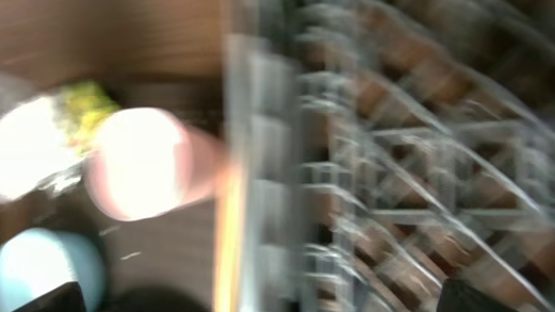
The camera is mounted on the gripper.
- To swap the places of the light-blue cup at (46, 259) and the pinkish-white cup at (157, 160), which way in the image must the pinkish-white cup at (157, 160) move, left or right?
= left
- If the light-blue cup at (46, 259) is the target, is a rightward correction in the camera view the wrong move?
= yes
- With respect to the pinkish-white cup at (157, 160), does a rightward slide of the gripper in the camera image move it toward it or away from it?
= away from it
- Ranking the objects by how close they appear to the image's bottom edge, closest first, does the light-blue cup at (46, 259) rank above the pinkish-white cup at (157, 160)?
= yes
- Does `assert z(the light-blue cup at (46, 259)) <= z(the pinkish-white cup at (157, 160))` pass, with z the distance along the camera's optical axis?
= no
